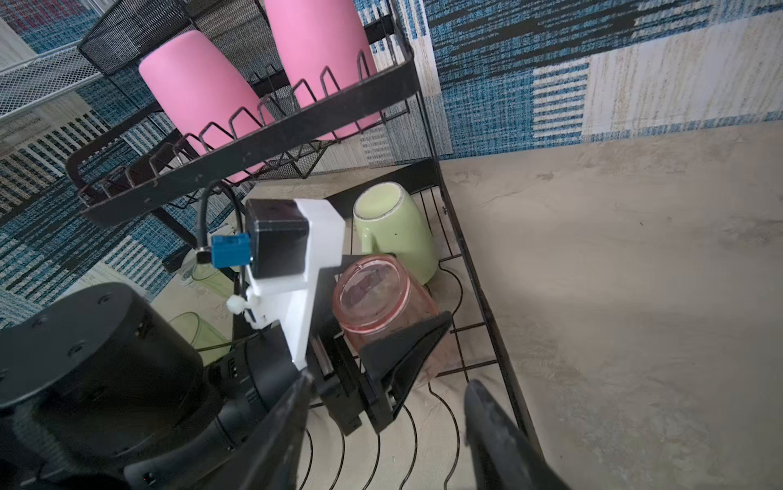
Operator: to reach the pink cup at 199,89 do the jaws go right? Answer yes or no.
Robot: No.
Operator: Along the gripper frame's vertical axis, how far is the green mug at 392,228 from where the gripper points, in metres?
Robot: Down: 0.027 m.
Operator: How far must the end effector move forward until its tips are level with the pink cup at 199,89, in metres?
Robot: 0.188 m.
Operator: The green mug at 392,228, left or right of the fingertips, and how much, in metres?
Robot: Right: 0.004 m.
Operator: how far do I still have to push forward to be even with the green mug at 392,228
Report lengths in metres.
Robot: 0.197 m.
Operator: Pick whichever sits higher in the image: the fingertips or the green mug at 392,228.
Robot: The green mug at 392,228.
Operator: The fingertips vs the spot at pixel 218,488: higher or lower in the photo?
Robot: Higher.
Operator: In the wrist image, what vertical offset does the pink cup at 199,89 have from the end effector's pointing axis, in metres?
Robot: Up: 0.092 m.
